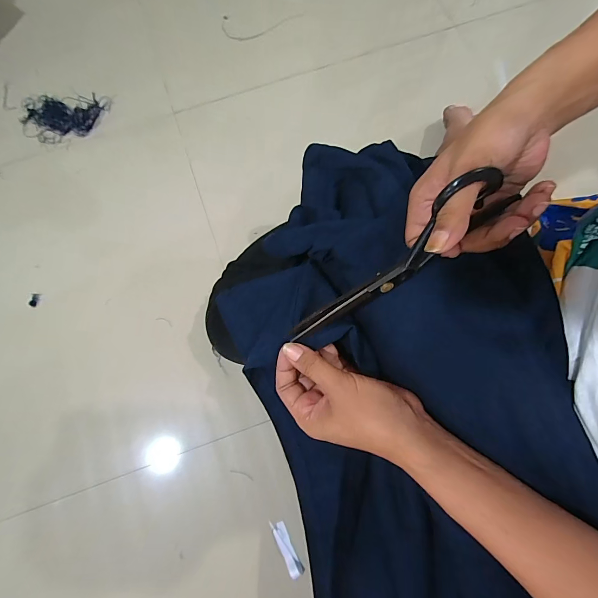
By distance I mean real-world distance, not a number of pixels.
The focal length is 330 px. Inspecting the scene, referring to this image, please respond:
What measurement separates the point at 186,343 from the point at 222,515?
257mm

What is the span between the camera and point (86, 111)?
0.627 meters

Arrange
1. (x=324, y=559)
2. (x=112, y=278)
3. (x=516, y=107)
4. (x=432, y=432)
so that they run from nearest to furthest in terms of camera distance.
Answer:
(x=516, y=107) < (x=432, y=432) < (x=324, y=559) < (x=112, y=278)

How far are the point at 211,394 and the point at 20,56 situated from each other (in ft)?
2.560

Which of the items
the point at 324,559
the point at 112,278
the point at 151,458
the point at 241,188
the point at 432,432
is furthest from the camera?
the point at 241,188

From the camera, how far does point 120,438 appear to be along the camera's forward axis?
0.513 meters

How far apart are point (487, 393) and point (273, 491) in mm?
349

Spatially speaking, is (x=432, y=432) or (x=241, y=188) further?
(x=241, y=188)

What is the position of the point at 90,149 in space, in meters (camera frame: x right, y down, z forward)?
(-0.393, -0.282, 0.629)

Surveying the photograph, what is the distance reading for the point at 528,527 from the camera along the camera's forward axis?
24.9 centimetres

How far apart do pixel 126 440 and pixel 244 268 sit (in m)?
0.325

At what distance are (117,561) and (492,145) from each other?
653mm

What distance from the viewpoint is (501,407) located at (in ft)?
0.958

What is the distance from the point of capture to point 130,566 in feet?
1.520

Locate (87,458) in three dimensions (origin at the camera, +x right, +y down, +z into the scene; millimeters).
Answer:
(-321, 242, 507)

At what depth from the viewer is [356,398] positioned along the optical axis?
0.933ft

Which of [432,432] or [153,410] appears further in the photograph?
[153,410]

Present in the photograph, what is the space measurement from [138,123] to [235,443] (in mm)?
612

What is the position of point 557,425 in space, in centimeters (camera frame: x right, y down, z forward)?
(22.1, 10.8, 28.6)

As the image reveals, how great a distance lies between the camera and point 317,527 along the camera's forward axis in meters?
0.374

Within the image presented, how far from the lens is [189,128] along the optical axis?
63.8 centimetres

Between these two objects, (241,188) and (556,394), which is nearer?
(556,394)

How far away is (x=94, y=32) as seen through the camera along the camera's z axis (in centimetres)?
74.1
